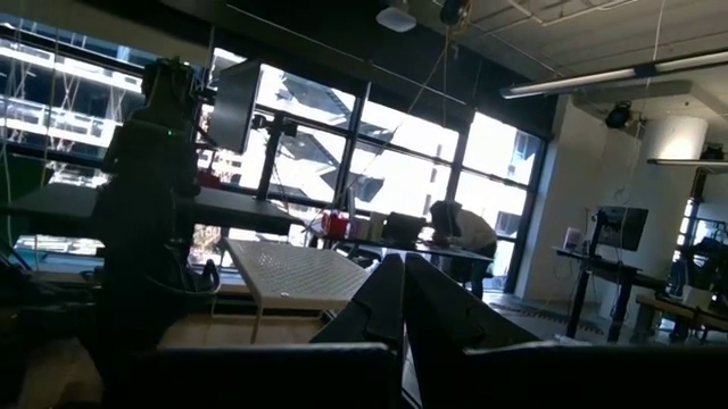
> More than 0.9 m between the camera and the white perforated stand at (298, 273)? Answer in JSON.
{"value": false}
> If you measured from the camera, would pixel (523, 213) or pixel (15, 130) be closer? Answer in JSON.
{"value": "pixel (15, 130)"}
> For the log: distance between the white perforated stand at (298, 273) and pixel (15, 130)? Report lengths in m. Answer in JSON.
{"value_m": 3.38}
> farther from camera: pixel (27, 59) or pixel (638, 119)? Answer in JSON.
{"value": "pixel (638, 119)"}
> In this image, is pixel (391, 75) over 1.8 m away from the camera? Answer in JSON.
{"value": true}
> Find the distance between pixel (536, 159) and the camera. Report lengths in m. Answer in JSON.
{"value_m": 4.77}
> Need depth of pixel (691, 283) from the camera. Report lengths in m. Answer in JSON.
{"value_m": 2.34}
